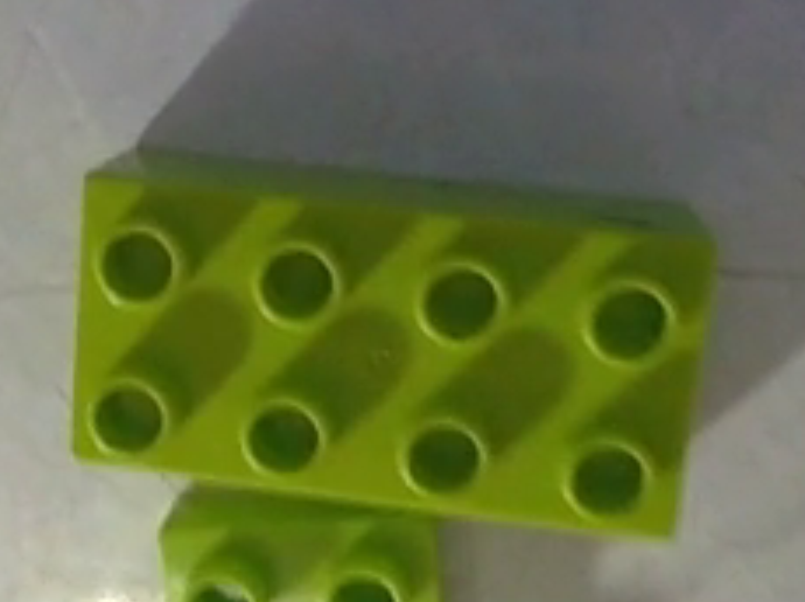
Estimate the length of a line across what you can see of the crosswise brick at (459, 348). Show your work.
Real size ≈ 6.3 cm
Edges: (74, 306), (700, 375)
Size in pixels = sqrt((700 - 74)^2 + (375 - 306)^2) = 630 px
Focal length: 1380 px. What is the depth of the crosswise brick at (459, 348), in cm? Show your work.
Depth = focal length * real size / size in pixels = 1380 * 6.3 / 630 = 13.8 cm
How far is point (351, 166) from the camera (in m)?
0.155
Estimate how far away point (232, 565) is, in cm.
15.3
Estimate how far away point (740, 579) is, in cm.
15.7
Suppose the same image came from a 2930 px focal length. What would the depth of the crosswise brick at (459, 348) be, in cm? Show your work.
Depth = focal length * real size / size in pixels = 2930 * 6.3 / 630 = 29.3 cm
